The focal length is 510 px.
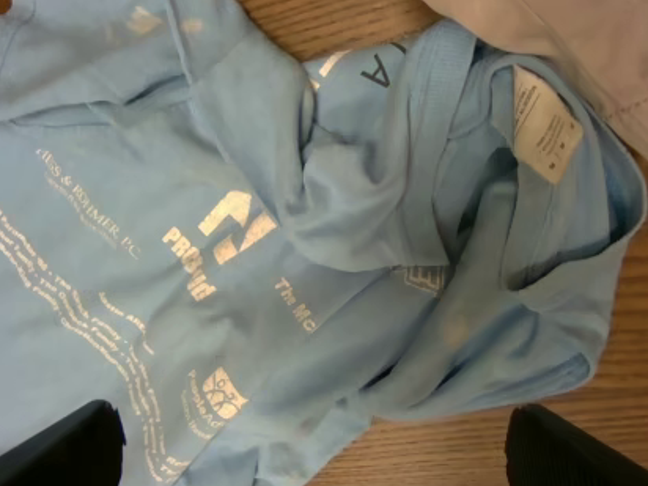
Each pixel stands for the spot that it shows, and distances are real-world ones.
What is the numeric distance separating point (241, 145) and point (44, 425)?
247mm

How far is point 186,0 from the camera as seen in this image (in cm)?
26.0

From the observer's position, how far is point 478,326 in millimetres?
241

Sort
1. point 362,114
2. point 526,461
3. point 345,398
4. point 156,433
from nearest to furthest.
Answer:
1. point 526,461
2. point 362,114
3. point 345,398
4. point 156,433

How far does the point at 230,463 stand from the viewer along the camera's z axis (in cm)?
31.8

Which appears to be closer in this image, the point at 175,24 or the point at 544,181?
the point at 544,181

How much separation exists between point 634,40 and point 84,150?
27.3 cm

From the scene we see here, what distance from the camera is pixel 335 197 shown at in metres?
0.260

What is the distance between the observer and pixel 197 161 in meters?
0.278

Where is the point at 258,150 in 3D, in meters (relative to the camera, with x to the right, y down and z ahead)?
(-0.034, -0.048, 0.266)

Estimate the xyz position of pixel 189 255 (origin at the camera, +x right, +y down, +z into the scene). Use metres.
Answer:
(-0.077, 0.007, 0.292)

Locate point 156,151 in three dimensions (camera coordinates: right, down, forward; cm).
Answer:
(-9.4, -5.1, 28.3)

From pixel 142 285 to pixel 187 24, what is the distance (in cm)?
15.0

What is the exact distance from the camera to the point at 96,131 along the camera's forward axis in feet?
0.948

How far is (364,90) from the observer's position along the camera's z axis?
0.250 m

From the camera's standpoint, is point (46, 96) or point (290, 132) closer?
point (290, 132)

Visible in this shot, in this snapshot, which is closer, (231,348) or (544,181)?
(544,181)

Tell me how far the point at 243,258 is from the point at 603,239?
177 millimetres

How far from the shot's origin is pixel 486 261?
0.765ft

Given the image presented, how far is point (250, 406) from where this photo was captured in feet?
0.999

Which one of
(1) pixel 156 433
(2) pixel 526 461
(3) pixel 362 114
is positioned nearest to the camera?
(2) pixel 526 461

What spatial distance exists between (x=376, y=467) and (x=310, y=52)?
0.760 feet

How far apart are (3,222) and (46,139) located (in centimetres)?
6.6
